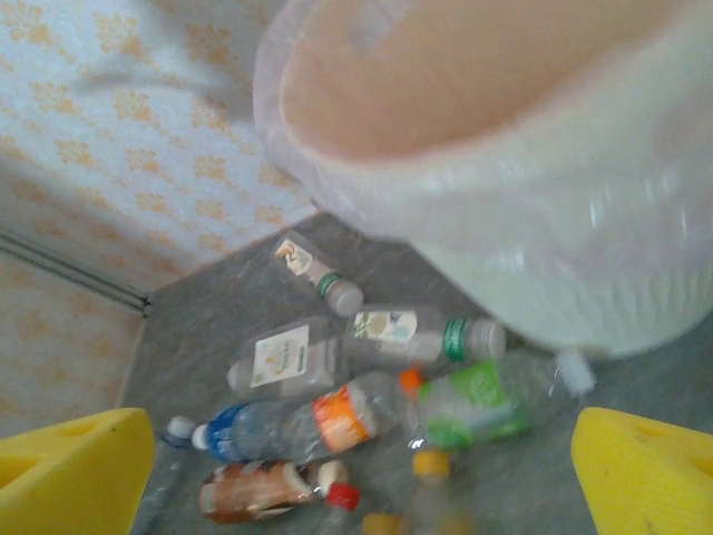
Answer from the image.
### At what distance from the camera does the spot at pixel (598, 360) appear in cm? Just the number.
36.8

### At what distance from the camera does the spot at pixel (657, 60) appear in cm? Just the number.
12.5

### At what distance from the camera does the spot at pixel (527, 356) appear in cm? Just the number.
35.6

